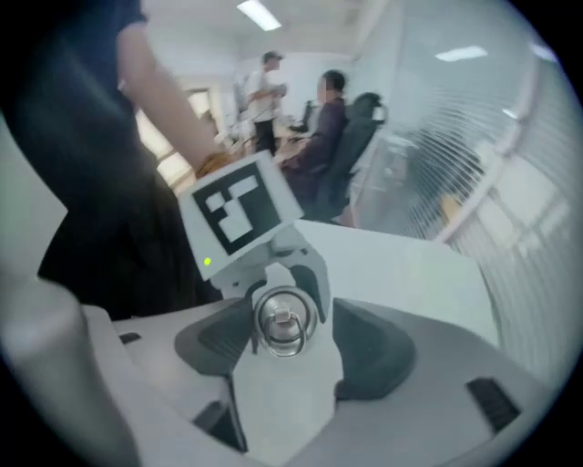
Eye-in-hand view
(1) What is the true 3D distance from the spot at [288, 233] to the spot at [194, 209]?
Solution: About 2.8 in.
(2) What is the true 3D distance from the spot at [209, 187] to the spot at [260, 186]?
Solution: About 1.4 in.
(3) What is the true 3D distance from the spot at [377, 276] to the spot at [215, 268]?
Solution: About 11.7 in.
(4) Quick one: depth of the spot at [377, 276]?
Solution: About 10.0 in.
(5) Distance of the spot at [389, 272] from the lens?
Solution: About 10.1 in.
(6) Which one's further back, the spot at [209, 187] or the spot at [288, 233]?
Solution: The spot at [288, 233].
